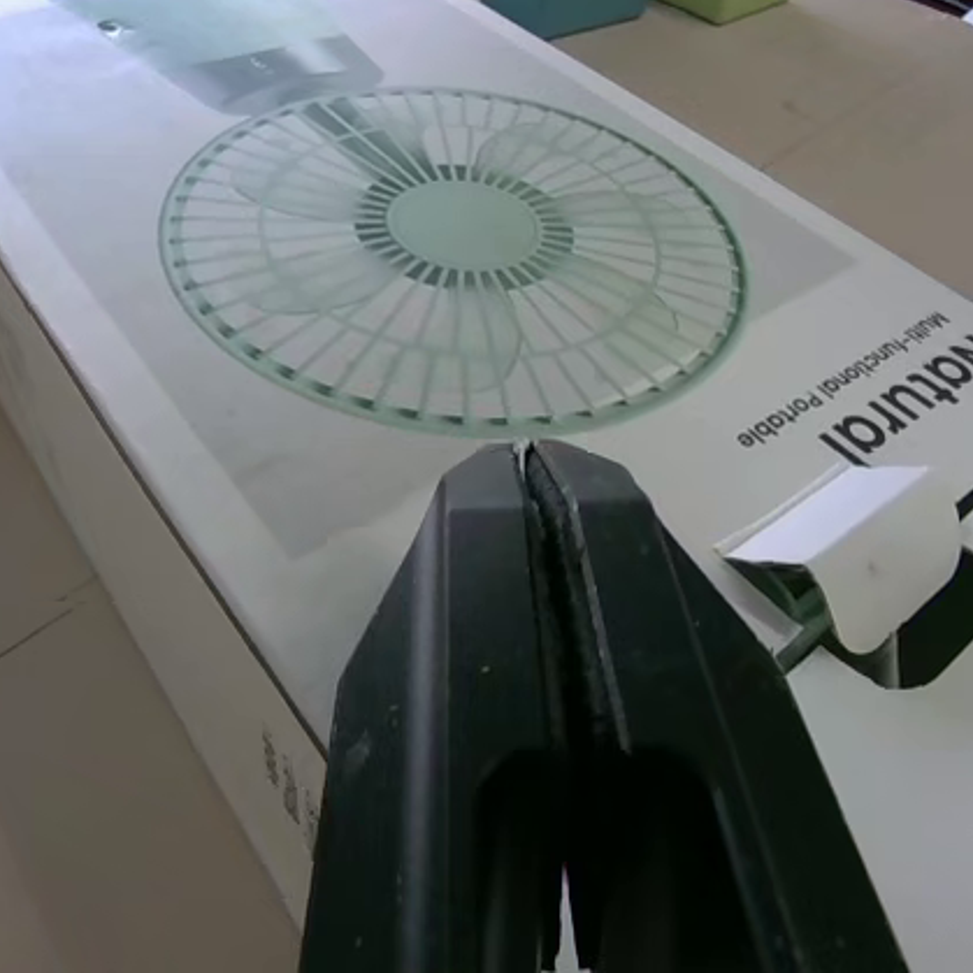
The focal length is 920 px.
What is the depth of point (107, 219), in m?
0.17
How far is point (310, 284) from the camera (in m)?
0.16
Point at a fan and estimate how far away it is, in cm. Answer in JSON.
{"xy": [472, 263], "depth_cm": 17.4}
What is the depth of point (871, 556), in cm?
12.6
